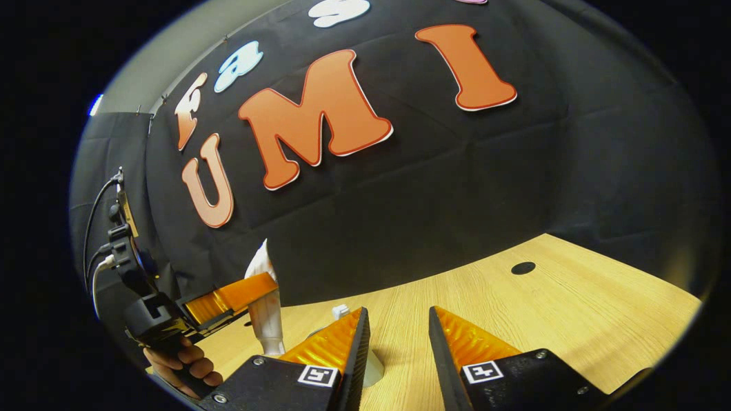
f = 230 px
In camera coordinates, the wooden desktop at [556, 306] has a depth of 0.199 m.
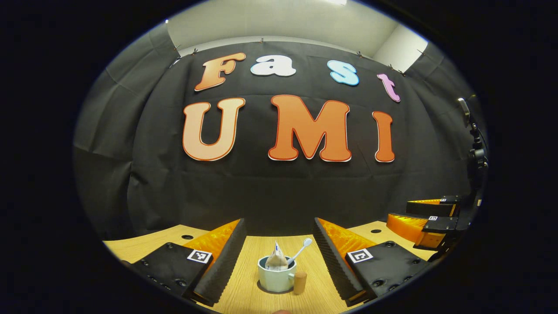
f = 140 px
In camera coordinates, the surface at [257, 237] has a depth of 0.568 m.
